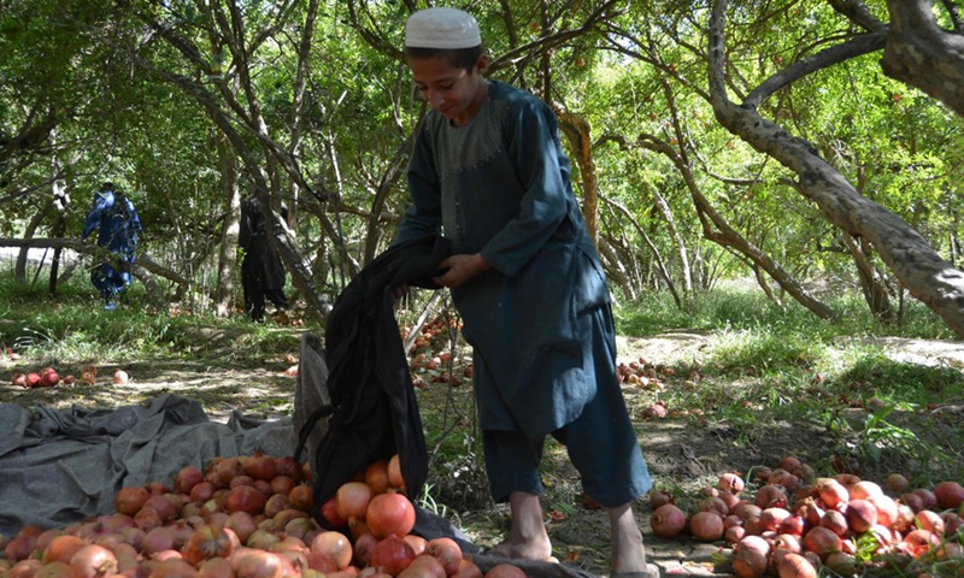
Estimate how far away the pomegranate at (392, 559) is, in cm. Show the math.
Opposite edges: (375, 545), (410, 564)
Physical size ≈ 11.2 cm
Size in the image = √((410 − 375)² + (564 − 545)²) = 40 px
Focal length ≈ 770 px
Depth = focal length × physical size / size in the image = 770 × 11.2 / 40 = 215.6 cm
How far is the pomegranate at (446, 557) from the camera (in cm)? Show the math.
Opposite edges: (427, 542), (457, 572)
Physical size ≈ 12.0 cm
Size in the image = √((457 − 427)² + (572 − 542)²) = 42 px
Depth = focal length × physical size / size in the image = 770 × 12.0 / 42 = 220.0 cm
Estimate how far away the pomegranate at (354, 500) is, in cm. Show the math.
Opposite edges: (354, 481), (354, 522)
Physical size ≈ 12.8 cm
Size in the image = 522 − 481 = 41 px
Depth = focal length × physical size / size in the image = 770 × 12.8 / 41 = 240.4 cm
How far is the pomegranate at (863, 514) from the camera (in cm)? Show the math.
Opposite edges: (861, 499), (861, 533)
Physical size ≈ 11.7 cm
Size in the image = 533 − 499 = 34 px
Depth = focal length × physical size / size in the image = 770 × 11.7 / 34 = 265.0 cm
